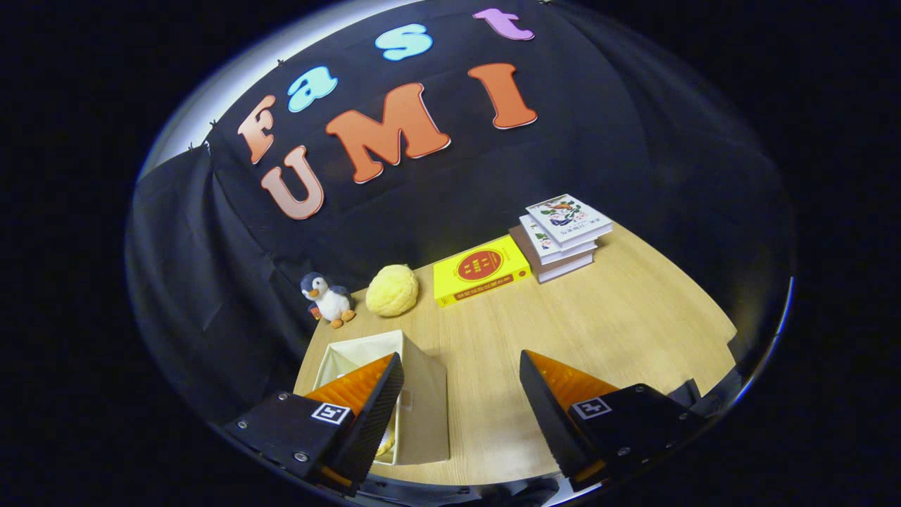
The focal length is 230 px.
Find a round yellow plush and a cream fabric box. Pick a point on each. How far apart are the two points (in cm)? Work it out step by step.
Round yellow plush: pixel (392, 289), depth ≈ 58.6 cm
Cream fabric box: pixel (422, 408), depth ≈ 25.7 cm
Offset in the image plane ≈ 19.5 cm
Depth offset = 58.6 - 25.7 = 32.9 cm
Straight-line distance = √(offset in the image plane² + depth offset²) = √(19.5² + 32.9²) = 38.2 cm
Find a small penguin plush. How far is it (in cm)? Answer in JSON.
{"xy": [327, 298], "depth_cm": 65.5}
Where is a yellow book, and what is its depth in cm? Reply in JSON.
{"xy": [481, 270], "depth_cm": 59.5}
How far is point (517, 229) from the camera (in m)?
0.708
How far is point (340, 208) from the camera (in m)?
0.736
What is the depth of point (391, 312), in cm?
60.0
